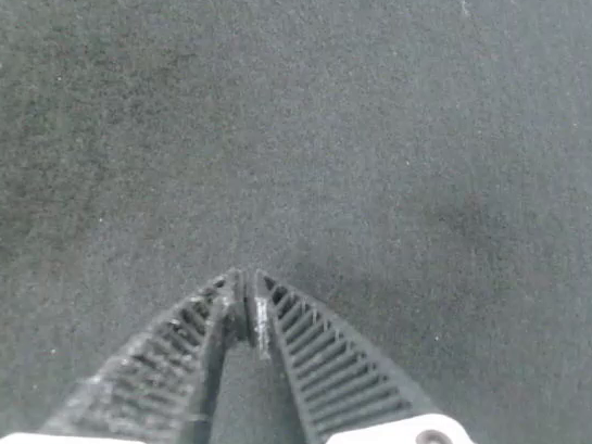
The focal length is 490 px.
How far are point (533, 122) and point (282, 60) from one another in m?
0.117

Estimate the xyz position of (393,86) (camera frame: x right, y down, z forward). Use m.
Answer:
(0.042, -0.058, 0.211)

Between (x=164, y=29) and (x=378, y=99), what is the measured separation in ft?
0.296

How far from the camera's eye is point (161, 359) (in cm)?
9.7

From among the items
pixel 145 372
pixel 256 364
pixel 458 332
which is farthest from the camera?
pixel 458 332

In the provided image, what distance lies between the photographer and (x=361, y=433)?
0.258 feet

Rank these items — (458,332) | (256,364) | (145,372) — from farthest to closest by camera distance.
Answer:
(458,332)
(256,364)
(145,372)

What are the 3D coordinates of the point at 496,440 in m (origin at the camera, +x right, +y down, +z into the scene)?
(0.072, 0.078, 0.175)

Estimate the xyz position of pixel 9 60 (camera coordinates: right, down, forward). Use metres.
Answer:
(-0.101, -0.057, 0.175)

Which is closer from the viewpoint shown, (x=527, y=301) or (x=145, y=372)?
(x=145, y=372)

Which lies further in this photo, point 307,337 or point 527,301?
point 527,301

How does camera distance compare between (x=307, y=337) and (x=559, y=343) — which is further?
(x=559, y=343)

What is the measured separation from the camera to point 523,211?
0.679 ft

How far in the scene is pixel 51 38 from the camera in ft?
0.595

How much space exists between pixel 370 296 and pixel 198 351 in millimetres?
91

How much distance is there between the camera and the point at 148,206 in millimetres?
171

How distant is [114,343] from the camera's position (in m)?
0.155

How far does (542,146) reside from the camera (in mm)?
220

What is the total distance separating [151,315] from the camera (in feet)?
0.524

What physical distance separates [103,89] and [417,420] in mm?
157

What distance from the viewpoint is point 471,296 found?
0.190 metres

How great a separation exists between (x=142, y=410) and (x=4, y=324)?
0.089 m

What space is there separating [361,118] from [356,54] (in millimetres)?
31
